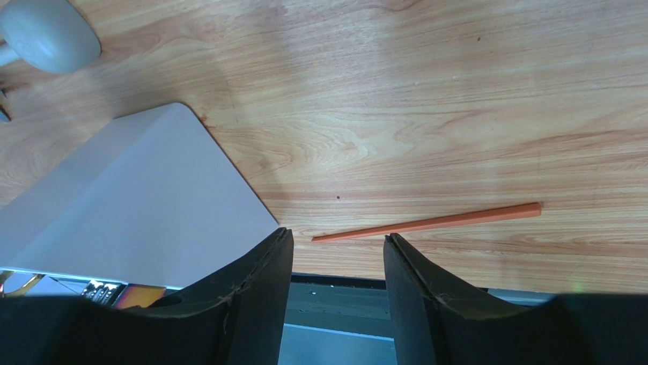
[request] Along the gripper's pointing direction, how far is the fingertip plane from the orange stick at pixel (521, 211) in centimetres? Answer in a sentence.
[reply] Depth-wise, along the approach, the orange stick lies in front of the fingers by 5.0 cm.
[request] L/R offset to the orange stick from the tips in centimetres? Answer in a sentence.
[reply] To line the gripper up with the orange stick, it needs to move 11.8 cm right.
